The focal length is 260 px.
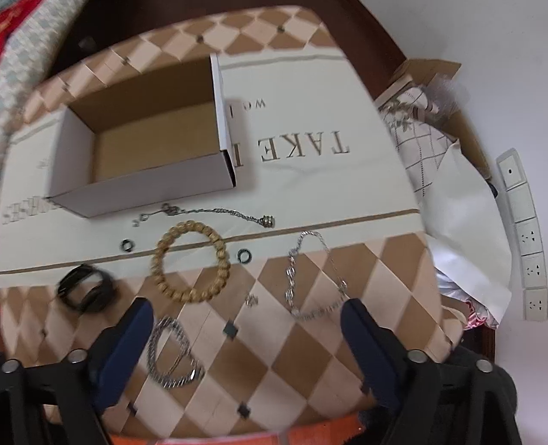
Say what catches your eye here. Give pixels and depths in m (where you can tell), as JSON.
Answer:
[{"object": "wooden bead bracelet", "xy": [190, 261]}, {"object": "checkered table", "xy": [313, 350], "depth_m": 0.222}, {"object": "black band", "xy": [88, 288]}, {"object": "coiled silver chain", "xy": [172, 352]}, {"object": "silver bracelet", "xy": [311, 277]}, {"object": "thin chain", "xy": [206, 211]}]

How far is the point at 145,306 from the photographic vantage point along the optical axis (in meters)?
0.097

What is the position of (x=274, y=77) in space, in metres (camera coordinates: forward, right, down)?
(0.294, 0.005, -0.179)

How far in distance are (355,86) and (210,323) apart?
32.1 centimetres

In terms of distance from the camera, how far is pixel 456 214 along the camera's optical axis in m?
0.514

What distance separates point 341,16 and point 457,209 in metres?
1.070

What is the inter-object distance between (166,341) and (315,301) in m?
0.146

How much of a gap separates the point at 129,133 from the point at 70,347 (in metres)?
0.264

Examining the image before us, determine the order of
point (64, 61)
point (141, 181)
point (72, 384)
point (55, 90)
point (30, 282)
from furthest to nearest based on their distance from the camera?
point (64, 61) → point (55, 90) → point (30, 282) → point (141, 181) → point (72, 384)

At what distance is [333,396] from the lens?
0.689 ft

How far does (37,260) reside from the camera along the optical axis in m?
0.228

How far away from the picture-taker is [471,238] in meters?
0.500

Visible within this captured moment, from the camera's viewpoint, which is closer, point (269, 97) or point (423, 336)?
point (423, 336)

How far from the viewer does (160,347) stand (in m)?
0.216

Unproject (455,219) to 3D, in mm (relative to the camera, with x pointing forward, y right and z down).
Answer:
(514, 427, -10)

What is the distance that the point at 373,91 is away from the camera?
84.8cm

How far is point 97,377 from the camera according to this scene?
59 mm
